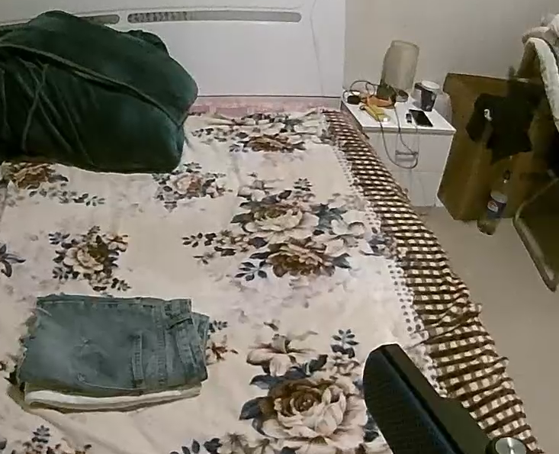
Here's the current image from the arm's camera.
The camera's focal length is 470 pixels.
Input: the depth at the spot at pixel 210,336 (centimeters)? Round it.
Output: It's 88 centimeters away.
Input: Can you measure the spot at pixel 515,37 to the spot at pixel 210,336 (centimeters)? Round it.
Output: Around 220 centimeters, point to point.
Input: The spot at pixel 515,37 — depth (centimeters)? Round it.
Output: Around 210 centimeters.
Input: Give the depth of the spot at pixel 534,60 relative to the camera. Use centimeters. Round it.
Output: The camera is 188 centimeters from the spot at pixel 534,60.
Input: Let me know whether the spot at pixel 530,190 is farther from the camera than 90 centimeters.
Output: Yep
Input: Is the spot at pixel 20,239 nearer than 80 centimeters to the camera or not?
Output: Nope
